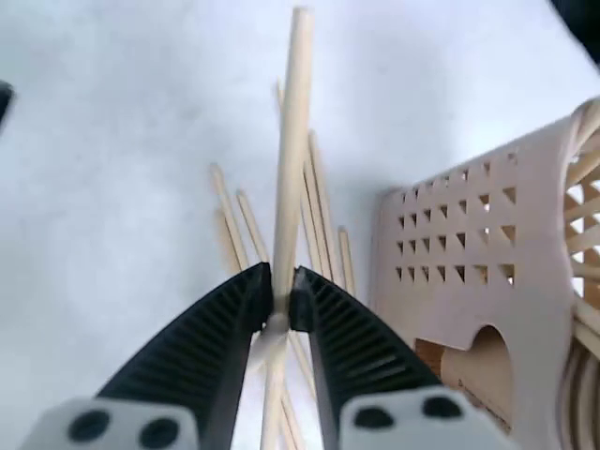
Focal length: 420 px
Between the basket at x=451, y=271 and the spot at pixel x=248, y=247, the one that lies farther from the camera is the spot at pixel x=248, y=247.
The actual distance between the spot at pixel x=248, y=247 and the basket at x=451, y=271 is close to 5.0 in.
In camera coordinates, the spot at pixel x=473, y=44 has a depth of 13.1 in.
